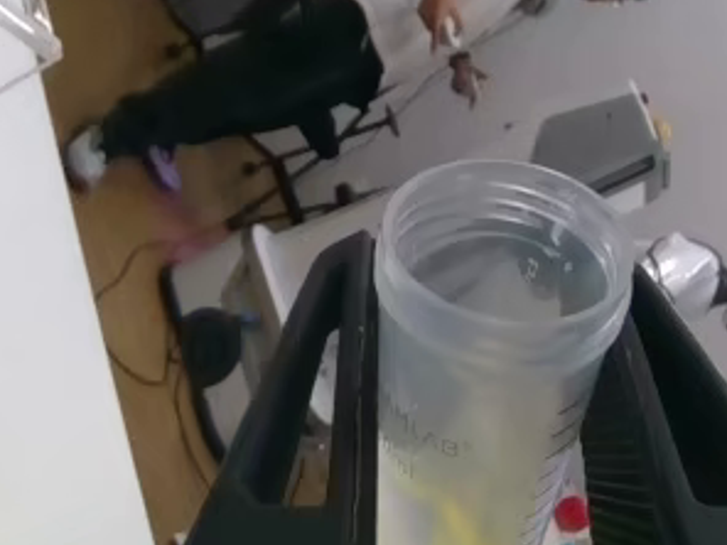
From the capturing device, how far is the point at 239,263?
2.084 metres

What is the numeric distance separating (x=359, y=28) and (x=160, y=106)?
1.804 feet

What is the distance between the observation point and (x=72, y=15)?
7.811 feet

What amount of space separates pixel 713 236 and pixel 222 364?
1.958 meters

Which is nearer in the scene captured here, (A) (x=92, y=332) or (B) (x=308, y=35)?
(A) (x=92, y=332)

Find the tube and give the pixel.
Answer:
(492, 376)

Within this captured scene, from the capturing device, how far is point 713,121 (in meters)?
3.036

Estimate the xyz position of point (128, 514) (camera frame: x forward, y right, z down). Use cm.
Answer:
(35.2, -10.2, 10.6)

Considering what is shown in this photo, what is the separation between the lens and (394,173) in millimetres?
3410

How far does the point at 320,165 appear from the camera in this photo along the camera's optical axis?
3.551m

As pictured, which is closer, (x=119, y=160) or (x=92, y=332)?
(x=92, y=332)

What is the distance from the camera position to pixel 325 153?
9.076 ft

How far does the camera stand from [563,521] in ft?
5.460

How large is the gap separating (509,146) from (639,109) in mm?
325

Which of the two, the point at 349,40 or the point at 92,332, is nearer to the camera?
the point at 92,332

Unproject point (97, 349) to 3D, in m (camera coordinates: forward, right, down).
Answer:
(0.388, -0.127, 0.037)

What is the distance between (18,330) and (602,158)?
1716mm

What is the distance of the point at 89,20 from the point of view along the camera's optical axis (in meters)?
2.474
